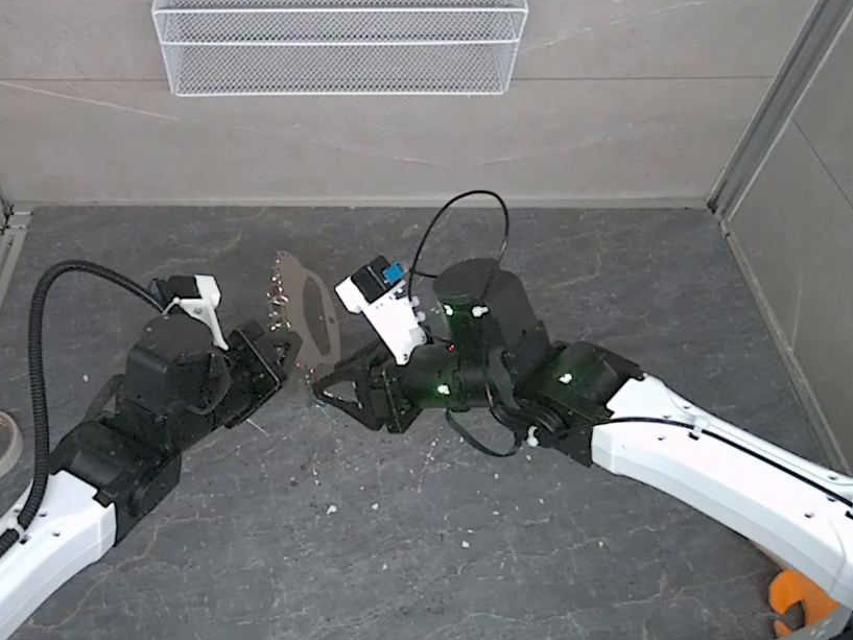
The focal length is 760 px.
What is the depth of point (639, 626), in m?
0.831
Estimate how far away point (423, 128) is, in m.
1.157
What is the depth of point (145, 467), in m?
0.569
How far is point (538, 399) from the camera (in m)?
0.570
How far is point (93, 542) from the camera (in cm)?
53.5
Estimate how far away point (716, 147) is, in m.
1.176
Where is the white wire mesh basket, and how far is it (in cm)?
(417, 33), 89.7 cm
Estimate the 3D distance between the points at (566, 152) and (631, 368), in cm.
68.9
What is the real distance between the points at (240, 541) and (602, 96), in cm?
78.6
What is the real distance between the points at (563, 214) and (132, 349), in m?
0.848
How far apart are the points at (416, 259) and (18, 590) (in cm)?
38.2
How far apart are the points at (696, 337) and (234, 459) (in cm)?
66.6
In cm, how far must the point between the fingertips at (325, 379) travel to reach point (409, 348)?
10.9
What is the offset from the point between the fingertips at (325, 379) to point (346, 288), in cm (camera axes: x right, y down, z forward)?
1.9, -9.1, -6.9
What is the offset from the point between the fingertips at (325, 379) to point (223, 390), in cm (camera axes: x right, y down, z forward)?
-8.2, -0.8, -12.5
